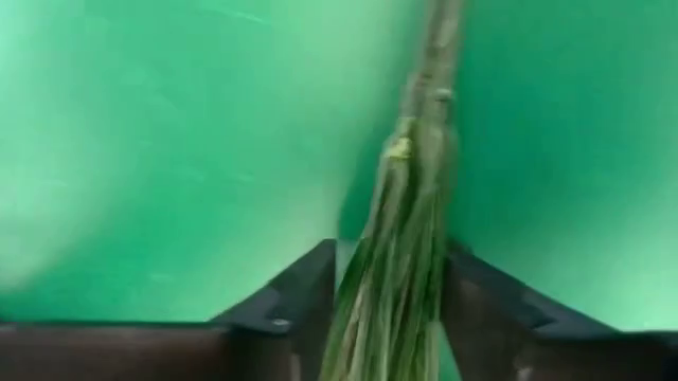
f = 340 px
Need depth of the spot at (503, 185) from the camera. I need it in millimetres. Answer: 98
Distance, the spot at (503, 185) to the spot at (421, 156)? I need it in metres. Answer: 0.029
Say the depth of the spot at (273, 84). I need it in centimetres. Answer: 9.8
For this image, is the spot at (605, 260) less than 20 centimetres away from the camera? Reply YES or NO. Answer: YES.
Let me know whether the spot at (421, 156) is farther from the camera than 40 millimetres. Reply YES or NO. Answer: YES.
